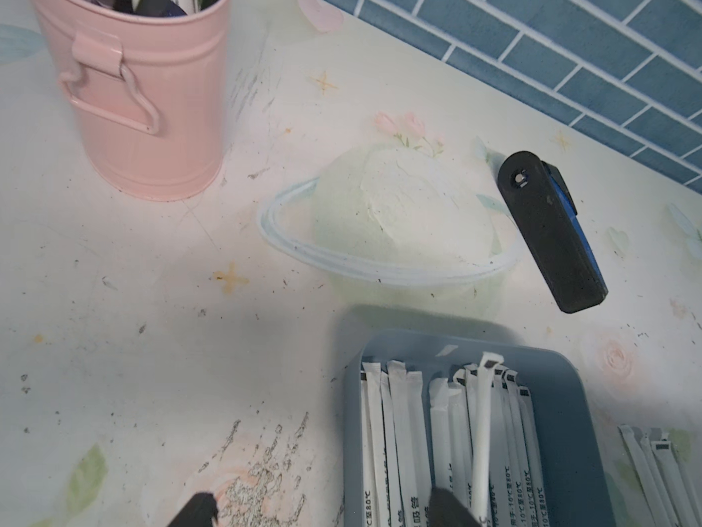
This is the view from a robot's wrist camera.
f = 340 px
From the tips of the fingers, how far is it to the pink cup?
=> 179 mm
